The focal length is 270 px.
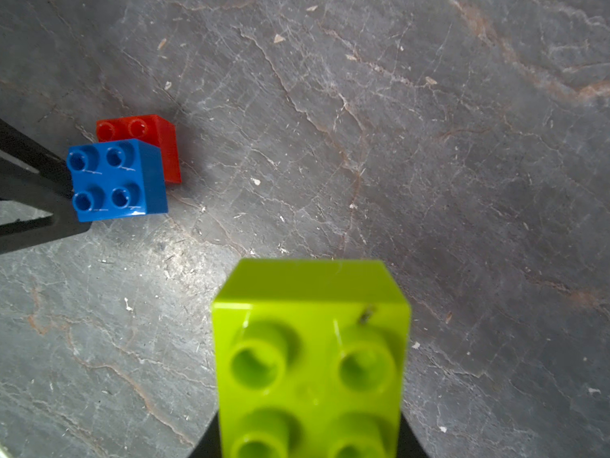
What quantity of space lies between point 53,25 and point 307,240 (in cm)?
18.3

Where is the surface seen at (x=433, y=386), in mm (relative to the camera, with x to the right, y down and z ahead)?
(79, 90, 166)

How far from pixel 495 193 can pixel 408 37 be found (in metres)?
0.098

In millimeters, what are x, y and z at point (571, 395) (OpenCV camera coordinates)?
(165, 96, 167)

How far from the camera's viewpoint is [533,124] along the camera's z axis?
156 mm

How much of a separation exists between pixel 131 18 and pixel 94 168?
0.295 ft

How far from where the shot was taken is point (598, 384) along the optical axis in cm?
16.7

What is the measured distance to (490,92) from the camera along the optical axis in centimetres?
15.5

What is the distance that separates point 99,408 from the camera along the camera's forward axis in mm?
167

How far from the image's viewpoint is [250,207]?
15.9 cm

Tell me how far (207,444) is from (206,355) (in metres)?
0.110

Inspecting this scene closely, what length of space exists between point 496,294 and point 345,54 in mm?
159

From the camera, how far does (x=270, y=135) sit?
6.15 inches

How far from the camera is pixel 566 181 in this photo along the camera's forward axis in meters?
0.158

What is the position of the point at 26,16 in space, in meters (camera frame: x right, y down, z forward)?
(-0.157, -0.112, 0.152)

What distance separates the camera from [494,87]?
0.155m

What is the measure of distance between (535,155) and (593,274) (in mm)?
76

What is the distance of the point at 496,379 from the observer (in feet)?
0.545
